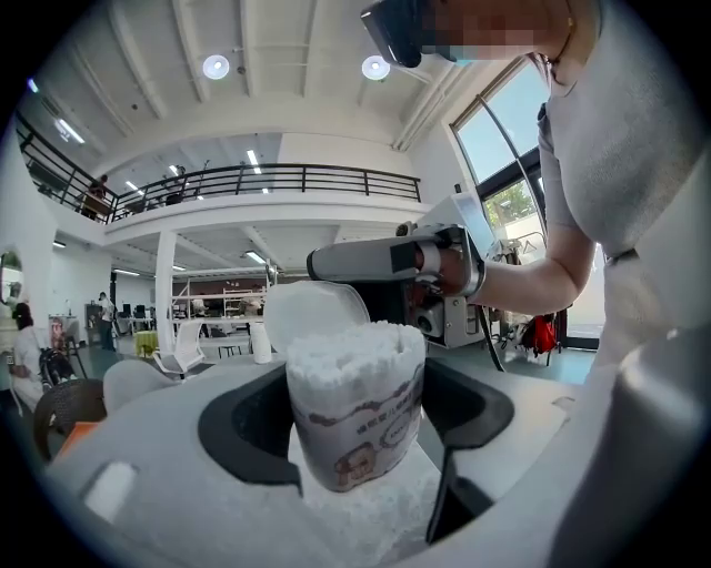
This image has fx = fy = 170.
Locate any container and estimate the distance from the camera (feet).
Answer:
358,405, 0.3 feet
Can you tell how far pixel 353,131 is from the camera?
Answer:
11.0 feet
the depth at pixel 254,173?
Answer:
9.0 feet
